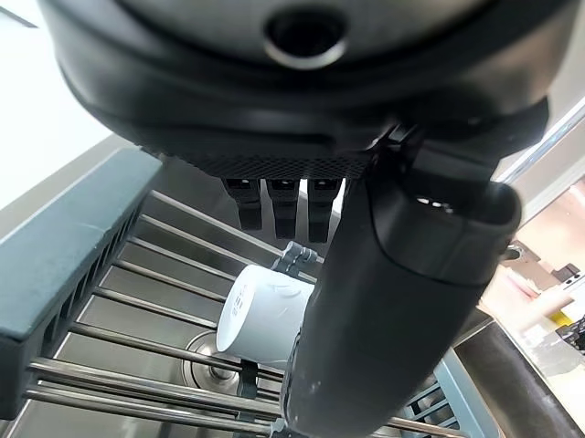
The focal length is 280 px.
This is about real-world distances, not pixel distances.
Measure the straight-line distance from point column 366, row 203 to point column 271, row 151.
about 2.4 cm
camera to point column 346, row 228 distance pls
about 6.9 cm
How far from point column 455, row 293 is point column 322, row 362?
about 4.1 cm
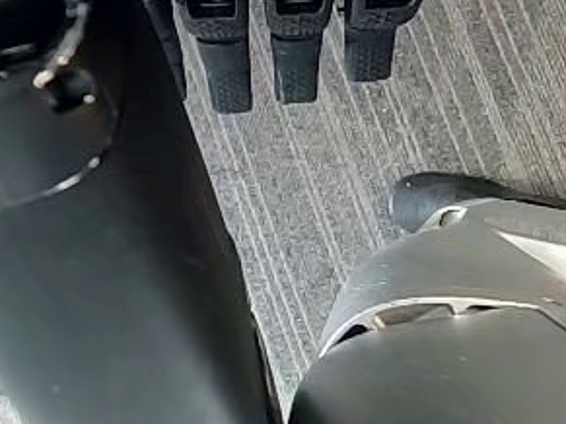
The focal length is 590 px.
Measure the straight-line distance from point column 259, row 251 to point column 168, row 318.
about 56.9 cm
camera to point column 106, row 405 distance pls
about 7.2 cm
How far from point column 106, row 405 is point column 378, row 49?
about 13.3 cm
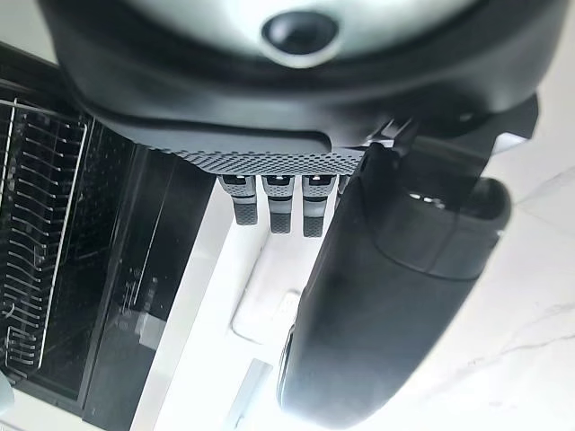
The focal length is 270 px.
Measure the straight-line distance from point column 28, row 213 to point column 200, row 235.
about 27.9 cm
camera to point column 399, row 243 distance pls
about 5.9 cm
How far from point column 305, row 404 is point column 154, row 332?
about 42.6 cm
